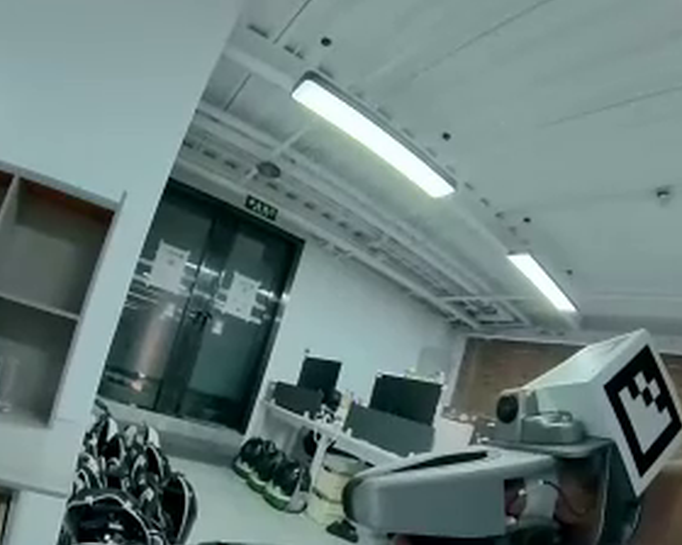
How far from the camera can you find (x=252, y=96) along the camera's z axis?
2.599 metres

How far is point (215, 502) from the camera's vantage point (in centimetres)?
219.7

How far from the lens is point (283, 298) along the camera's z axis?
4.145m

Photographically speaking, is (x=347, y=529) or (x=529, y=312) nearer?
(x=347, y=529)

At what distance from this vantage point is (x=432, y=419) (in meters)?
2.343

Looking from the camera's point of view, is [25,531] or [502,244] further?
[502,244]

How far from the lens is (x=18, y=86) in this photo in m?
0.746

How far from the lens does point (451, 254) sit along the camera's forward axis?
4.230 meters

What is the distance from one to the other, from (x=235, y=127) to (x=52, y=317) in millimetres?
2408

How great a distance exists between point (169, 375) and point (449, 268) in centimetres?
331.2

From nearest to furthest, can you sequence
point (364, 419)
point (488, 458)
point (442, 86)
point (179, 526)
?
1. point (488, 458)
2. point (179, 526)
3. point (442, 86)
4. point (364, 419)

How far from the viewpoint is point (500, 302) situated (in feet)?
16.271

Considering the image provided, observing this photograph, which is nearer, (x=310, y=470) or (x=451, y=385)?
(x=310, y=470)

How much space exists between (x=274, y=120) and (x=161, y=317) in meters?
2.088

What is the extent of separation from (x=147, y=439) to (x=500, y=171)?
318.8 centimetres

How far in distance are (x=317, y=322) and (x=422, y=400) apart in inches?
82.25

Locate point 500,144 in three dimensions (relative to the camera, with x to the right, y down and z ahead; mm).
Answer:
(1118, -897, 2656)

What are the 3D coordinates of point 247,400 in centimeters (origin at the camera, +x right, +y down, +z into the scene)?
(-98.6, 138.7, 375.6)

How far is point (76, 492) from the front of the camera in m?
0.943

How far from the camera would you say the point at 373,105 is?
2598 mm

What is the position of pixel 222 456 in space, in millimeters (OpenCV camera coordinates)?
(-1134, 1859, 3266)

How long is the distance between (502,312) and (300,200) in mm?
3162

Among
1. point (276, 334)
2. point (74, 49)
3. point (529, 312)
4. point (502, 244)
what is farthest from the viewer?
point (529, 312)
